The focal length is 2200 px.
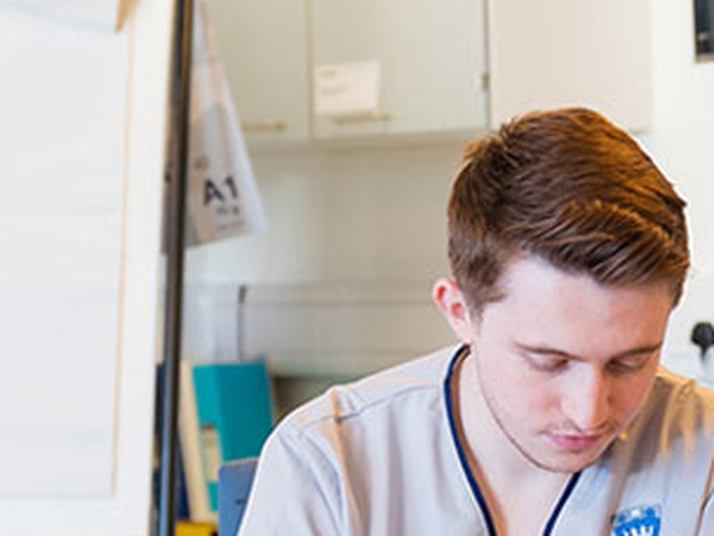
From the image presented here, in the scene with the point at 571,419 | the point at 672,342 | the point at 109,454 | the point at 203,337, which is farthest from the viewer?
the point at 203,337

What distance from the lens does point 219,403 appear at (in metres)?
4.06

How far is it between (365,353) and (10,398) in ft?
3.80

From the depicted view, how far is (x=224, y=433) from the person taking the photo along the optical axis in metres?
4.05

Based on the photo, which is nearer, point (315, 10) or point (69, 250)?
point (69, 250)

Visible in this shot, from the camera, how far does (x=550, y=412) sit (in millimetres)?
1705

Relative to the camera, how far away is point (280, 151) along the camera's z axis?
13.9 ft

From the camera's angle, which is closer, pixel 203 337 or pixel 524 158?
pixel 524 158

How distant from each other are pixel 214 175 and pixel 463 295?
1690 millimetres

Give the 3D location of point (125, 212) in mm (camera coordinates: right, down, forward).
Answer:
(-314, -74, 3032)

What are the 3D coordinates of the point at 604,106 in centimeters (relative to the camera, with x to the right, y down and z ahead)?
(42, -27, 369)

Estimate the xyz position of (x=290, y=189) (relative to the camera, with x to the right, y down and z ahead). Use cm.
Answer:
(-13, -15, 429)

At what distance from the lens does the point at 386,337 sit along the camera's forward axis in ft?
13.3

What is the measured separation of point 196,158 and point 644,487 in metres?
1.69

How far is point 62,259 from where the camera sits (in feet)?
9.98

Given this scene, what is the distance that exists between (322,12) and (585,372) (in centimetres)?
229

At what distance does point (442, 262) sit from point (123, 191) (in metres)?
1.10

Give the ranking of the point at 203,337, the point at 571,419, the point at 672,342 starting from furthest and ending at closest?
1. the point at 203,337
2. the point at 672,342
3. the point at 571,419

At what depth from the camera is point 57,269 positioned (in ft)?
9.98

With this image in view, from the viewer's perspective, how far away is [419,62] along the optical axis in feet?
12.3

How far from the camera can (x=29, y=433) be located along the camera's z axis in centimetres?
302

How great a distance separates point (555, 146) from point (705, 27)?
1898 mm

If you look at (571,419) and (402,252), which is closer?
(571,419)
